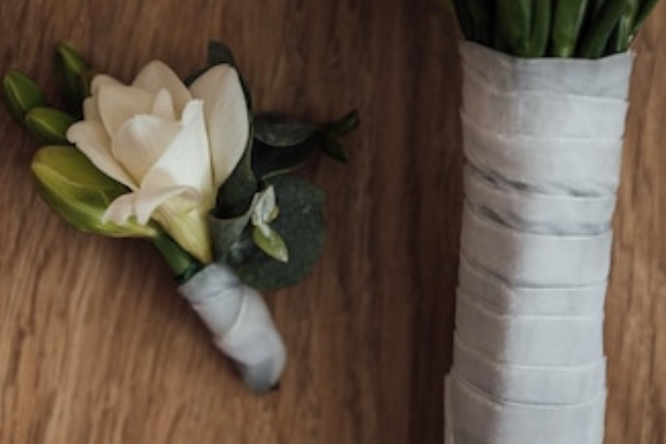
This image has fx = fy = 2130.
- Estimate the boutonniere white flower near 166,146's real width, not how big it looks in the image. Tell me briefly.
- About 1.5 inches across.
